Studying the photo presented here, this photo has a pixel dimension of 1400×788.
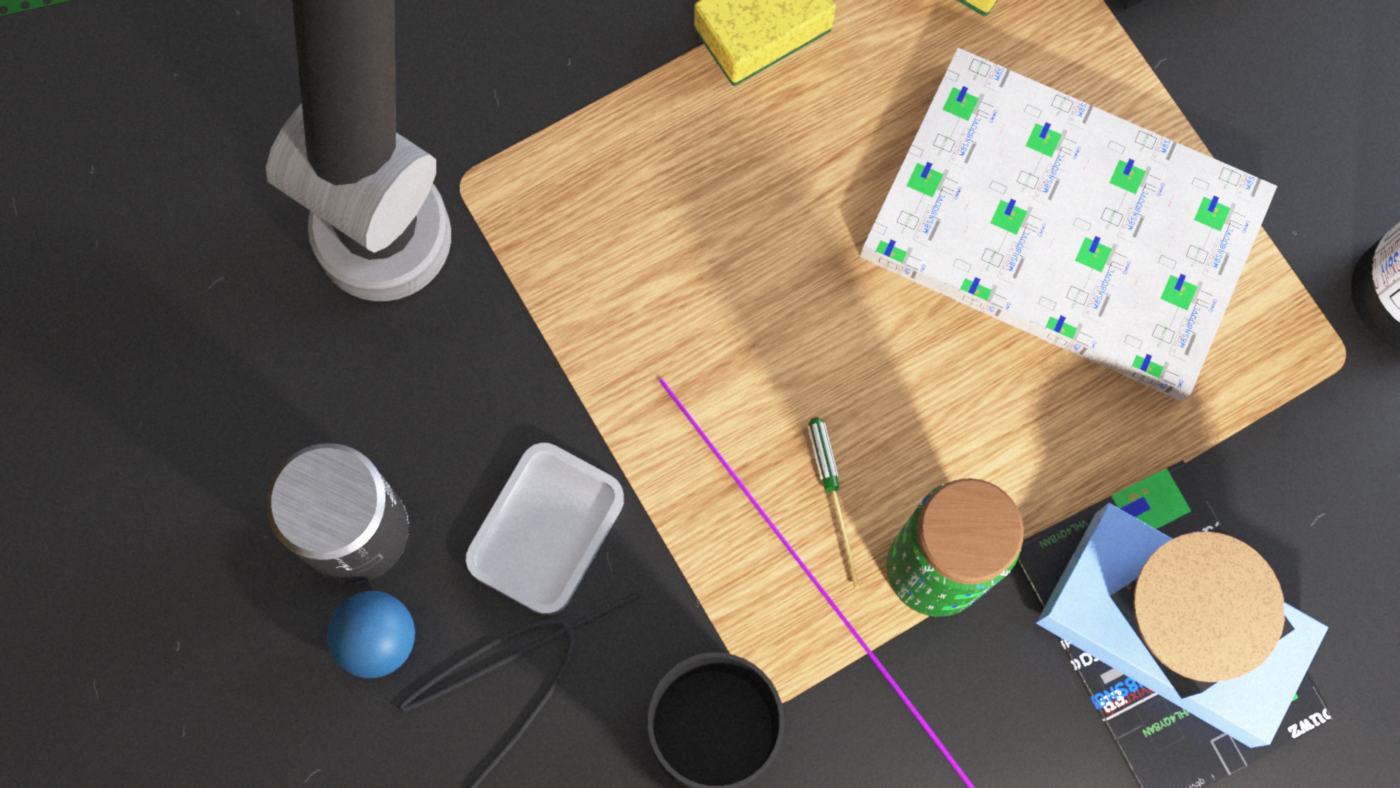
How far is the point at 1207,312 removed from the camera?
4.032ft

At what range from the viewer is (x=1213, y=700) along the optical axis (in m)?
1.13

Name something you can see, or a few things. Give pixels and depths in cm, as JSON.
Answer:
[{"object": "jar", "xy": [955, 547], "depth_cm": 105.2}, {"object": "sponge", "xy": [759, 31], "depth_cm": 125.8}]

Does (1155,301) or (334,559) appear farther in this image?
(1155,301)

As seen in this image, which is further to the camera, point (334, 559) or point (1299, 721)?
point (1299, 721)

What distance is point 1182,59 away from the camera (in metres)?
1.30

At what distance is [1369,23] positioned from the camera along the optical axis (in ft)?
4.30

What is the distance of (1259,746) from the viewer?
116.5 centimetres

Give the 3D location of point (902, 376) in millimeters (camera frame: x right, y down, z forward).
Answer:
(142, -12, 1237)

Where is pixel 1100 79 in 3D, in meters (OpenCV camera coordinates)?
(0.294, -0.231, 1.295)

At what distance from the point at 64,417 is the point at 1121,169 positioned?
0.76 meters

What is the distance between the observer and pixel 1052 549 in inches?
47.08

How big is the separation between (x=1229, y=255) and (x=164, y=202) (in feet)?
2.48

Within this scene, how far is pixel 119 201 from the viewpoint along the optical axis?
4.139 ft

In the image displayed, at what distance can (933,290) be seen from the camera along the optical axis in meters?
1.25

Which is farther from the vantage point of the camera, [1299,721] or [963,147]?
[963,147]

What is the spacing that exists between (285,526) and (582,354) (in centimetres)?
25.1

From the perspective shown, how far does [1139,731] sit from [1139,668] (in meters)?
0.06
